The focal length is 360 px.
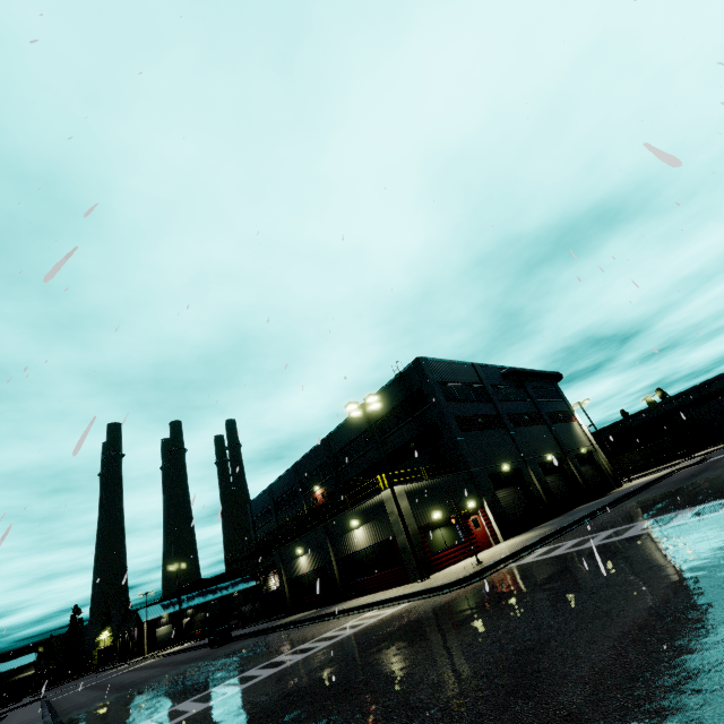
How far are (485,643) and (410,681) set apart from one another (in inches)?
61.3

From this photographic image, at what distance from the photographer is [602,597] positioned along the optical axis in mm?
6711

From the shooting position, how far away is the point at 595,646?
4.86 meters

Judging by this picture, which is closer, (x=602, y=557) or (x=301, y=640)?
(x=602, y=557)

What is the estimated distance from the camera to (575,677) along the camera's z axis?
4.28 m

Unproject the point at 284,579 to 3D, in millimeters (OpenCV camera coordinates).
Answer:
(-6445, 18113, 30109)

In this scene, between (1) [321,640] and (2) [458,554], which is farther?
(2) [458,554]

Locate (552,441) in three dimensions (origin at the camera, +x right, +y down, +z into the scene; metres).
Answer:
(19.22, 8.04, 36.50)

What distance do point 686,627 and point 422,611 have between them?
913 cm

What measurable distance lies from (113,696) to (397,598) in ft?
61.7

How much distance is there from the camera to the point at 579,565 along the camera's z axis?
33.3ft

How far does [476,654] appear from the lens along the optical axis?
6.20m

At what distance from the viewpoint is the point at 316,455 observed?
42.5 metres

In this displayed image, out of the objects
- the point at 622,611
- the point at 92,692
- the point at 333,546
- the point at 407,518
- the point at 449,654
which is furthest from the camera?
the point at 92,692

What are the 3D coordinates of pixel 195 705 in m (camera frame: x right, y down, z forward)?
(-4.80, 9.88, 10.41)

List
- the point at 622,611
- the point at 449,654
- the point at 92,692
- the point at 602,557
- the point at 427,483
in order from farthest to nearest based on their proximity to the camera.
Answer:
1. the point at 92,692
2. the point at 427,483
3. the point at 602,557
4. the point at 449,654
5. the point at 622,611

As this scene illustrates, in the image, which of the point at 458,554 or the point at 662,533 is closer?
the point at 662,533

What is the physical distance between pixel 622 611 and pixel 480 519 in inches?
795

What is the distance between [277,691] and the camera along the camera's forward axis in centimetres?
855

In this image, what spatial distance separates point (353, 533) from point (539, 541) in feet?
37.3

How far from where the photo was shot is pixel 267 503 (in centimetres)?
5138

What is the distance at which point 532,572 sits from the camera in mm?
11547

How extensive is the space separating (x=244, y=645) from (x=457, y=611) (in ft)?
61.8
